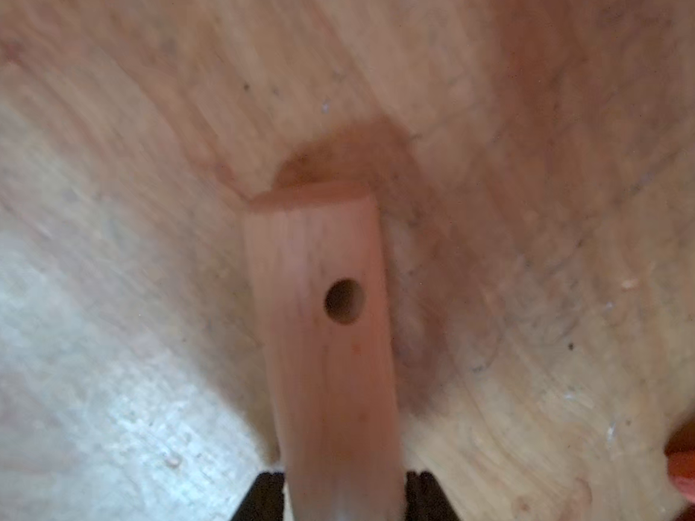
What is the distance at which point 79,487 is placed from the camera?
3.58 inches

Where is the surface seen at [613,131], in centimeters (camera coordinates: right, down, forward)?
(6.0, -2.7, 9.3)

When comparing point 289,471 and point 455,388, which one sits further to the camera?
point 455,388

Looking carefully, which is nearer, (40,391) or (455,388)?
(40,391)

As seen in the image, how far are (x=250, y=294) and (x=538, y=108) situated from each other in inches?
2.81

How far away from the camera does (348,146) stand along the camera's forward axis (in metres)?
0.080

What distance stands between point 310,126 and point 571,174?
0.200 ft

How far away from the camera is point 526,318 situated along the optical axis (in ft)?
0.344

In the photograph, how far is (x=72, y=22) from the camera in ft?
0.210

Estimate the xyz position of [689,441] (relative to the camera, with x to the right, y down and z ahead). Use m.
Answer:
(0.114, 0.057, 0.137)

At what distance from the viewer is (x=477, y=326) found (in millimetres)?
102

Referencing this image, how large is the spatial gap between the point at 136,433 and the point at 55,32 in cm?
7.5

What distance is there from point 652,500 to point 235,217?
0.167m

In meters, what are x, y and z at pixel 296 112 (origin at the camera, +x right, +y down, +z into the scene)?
(-0.010, -0.026, 0.076)

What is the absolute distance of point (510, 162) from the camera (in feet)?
0.294

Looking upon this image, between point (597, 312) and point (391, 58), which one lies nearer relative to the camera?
point (391, 58)

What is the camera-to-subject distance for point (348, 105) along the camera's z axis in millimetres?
78

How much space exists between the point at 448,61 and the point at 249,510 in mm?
91

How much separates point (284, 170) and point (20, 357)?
63 mm

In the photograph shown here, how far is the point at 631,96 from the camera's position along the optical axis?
0.091 m

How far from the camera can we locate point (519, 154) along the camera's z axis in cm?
9.0
